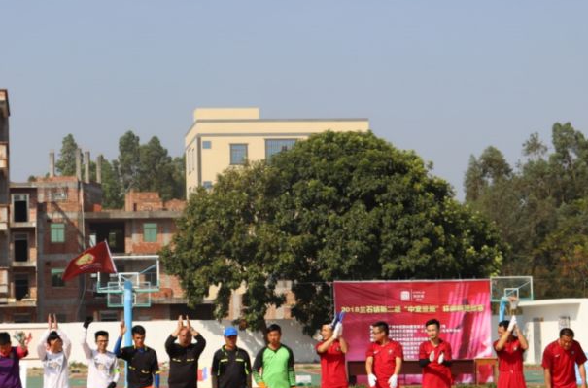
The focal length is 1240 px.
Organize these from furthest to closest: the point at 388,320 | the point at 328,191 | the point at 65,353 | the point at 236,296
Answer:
the point at 236,296 > the point at 328,191 > the point at 388,320 > the point at 65,353

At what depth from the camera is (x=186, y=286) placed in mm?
63602

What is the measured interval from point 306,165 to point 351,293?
78.5 feet

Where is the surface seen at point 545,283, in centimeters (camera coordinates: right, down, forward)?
(1572, 562, 7882)

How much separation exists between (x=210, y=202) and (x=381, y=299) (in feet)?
82.9

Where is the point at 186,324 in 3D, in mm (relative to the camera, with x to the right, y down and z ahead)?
(-1796, 2171, 20620)

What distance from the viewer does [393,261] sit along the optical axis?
2331 inches

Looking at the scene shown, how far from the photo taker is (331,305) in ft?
203

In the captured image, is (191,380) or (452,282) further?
(452,282)

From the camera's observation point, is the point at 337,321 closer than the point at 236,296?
Yes

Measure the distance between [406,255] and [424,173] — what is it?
5.07m

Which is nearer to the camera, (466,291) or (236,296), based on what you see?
(466,291)

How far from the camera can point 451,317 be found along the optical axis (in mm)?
39366

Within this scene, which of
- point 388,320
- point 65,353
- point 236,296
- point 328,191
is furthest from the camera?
point 236,296

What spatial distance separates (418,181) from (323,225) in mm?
5229

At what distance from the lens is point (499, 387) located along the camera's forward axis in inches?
816

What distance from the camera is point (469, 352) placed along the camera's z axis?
39483 millimetres

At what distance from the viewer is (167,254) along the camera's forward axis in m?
64.6

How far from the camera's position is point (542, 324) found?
62647 millimetres

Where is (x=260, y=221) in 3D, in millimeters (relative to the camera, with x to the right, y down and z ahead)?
(-1682, 1386, 63364)

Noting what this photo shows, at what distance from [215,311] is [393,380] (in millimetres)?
44019

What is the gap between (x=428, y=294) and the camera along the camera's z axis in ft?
129

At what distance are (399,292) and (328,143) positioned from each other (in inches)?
960
